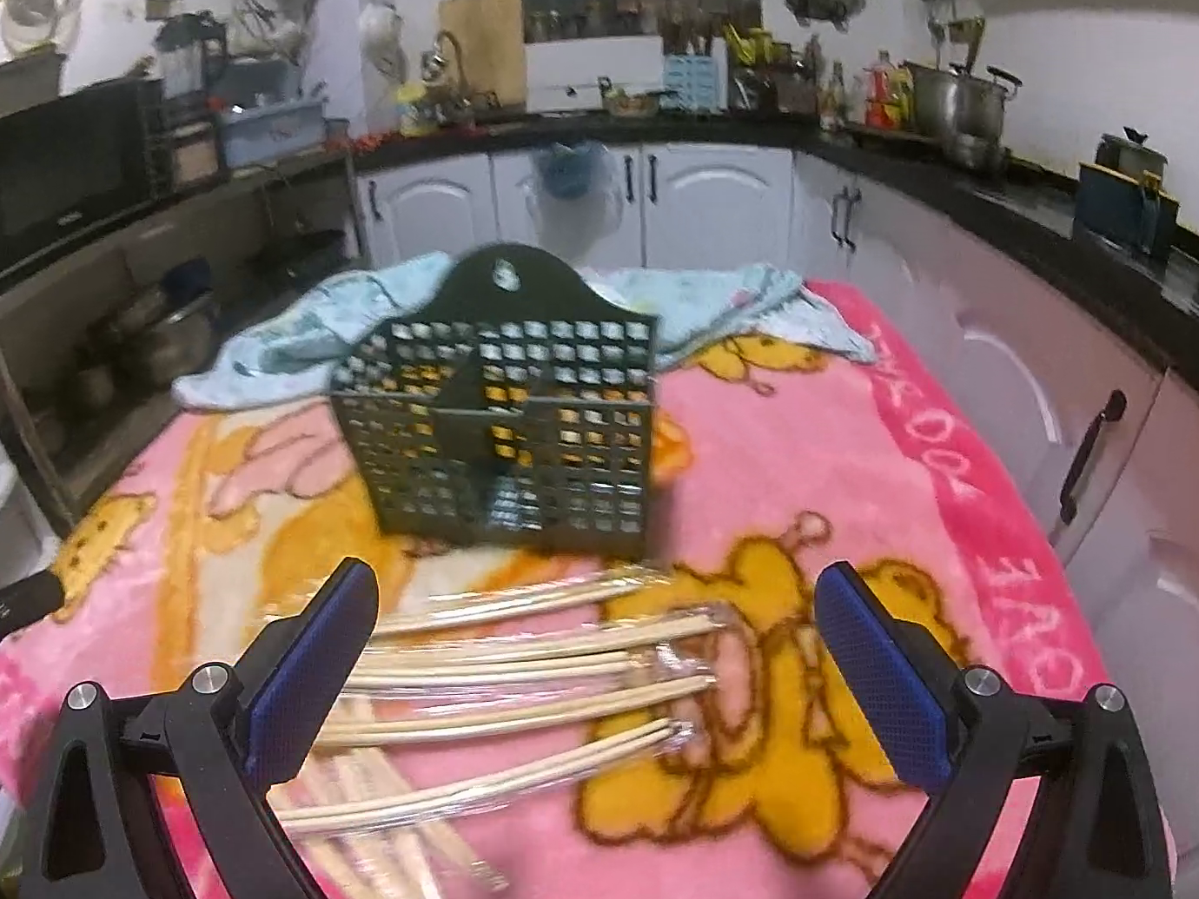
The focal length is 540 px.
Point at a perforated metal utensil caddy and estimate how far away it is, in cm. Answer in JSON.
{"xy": [531, 410], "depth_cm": 25.1}
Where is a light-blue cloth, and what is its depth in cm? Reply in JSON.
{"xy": [280, 360], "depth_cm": 52.1}
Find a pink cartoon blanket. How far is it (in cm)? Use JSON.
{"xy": [724, 857], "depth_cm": 15.7}
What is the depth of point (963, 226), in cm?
48.6
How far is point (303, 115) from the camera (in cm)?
113.5
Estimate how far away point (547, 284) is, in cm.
29.3
